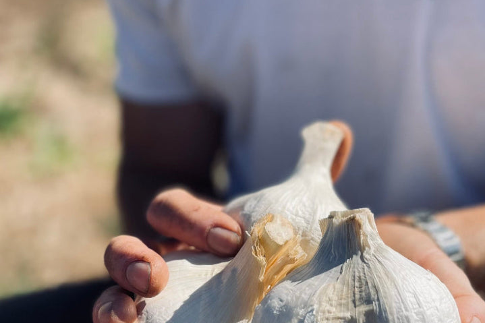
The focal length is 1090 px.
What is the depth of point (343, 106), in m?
0.656
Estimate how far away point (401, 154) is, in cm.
63.8
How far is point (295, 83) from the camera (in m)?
0.660
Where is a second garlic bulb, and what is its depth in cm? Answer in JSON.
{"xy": [355, 316], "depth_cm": 41.0}
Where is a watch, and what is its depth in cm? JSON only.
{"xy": [438, 235], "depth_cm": 52.1}
